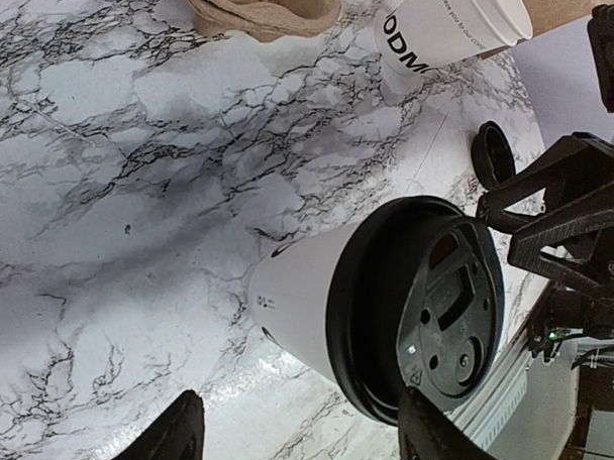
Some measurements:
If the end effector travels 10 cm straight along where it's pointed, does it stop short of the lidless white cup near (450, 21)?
yes
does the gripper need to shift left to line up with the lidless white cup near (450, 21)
no
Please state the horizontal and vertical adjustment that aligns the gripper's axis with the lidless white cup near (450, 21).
right by 11.5 cm / up by 14.4 cm
